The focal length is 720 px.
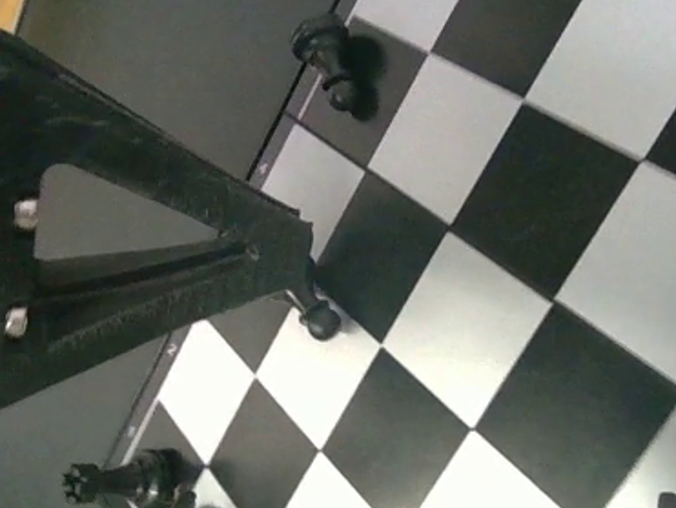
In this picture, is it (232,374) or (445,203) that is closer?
(445,203)

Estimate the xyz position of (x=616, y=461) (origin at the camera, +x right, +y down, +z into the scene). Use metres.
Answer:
(0.051, 0.038, 0.126)

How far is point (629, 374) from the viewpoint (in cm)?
12.7

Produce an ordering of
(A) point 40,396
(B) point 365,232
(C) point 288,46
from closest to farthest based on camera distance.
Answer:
(B) point 365,232, (C) point 288,46, (A) point 40,396

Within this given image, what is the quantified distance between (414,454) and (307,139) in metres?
0.091

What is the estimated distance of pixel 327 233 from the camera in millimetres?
187

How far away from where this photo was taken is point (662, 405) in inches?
4.81

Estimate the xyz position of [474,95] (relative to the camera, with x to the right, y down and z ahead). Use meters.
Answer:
(0.031, -0.036, 0.163)

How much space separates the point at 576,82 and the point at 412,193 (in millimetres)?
45

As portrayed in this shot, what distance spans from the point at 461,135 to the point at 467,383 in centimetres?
5.6

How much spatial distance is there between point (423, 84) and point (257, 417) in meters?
0.097

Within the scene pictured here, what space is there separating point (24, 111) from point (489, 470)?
0.108 metres

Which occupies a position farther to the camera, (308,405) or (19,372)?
(308,405)

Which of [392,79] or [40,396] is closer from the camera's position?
[392,79]

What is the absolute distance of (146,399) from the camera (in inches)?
8.98

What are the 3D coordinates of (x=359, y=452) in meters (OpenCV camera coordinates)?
(0.005, 0.047, 0.167)

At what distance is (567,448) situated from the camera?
0.435 feet

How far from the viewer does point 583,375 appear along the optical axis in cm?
13.3

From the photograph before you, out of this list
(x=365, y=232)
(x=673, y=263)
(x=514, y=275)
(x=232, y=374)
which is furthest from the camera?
(x=232, y=374)

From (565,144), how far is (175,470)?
145mm

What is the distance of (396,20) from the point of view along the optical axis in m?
0.184

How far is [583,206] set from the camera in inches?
5.49

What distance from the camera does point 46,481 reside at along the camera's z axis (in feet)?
0.956
